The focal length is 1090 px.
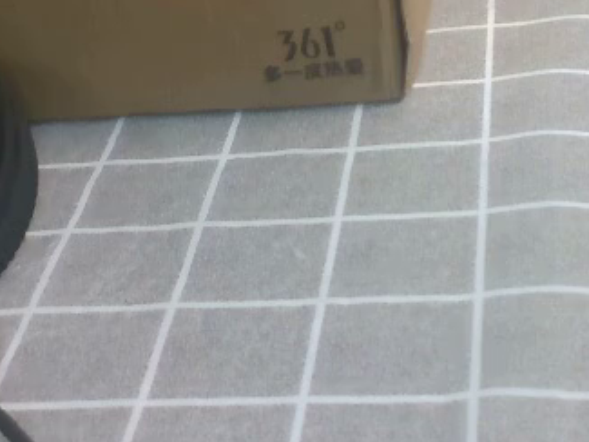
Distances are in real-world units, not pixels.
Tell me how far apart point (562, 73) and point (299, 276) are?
5.36 inches

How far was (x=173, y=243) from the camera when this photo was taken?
0.372 meters

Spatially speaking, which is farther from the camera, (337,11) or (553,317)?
(337,11)

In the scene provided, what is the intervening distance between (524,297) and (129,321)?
4.85 inches

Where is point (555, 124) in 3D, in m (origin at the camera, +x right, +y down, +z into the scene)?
(0.092, -0.034, 0.383)

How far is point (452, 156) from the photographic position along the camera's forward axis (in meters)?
0.380

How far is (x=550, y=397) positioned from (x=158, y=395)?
112 mm

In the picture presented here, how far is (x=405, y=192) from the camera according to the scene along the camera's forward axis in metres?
0.370

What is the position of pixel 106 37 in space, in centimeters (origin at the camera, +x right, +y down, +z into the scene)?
(-7.0, -6.9, 41.2)

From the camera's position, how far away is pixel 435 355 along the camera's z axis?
0.310 m

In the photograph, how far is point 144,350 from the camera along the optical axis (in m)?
0.335

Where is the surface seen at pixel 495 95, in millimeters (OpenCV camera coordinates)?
(75, -47, 403)

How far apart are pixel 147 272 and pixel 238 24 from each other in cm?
10.0

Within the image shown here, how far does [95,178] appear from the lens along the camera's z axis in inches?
16.15

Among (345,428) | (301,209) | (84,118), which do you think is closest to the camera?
(345,428)

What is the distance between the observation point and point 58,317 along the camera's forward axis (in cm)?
35.4

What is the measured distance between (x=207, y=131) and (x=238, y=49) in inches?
1.38

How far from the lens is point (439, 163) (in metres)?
0.378

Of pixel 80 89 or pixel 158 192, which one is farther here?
pixel 80 89

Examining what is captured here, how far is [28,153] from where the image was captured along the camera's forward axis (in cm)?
40.6

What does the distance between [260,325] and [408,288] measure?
0.154ft

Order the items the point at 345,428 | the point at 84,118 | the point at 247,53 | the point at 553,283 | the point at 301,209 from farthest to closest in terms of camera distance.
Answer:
the point at 84,118, the point at 247,53, the point at 301,209, the point at 553,283, the point at 345,428

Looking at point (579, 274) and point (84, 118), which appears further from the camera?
point (84, 118)
